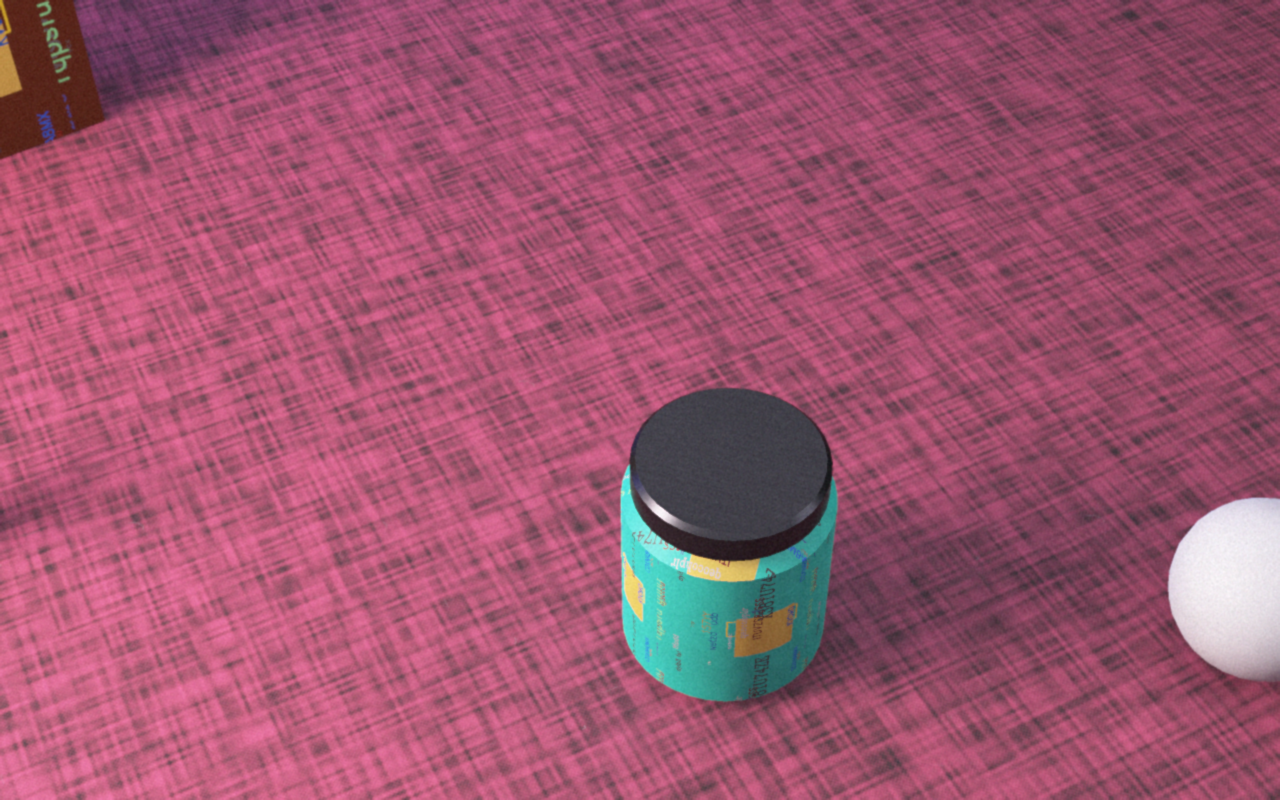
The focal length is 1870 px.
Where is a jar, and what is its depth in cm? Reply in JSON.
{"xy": [727, 543], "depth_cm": 61.8}
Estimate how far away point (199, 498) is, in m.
0.755
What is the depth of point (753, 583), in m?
0.630
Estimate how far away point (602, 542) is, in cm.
73.9
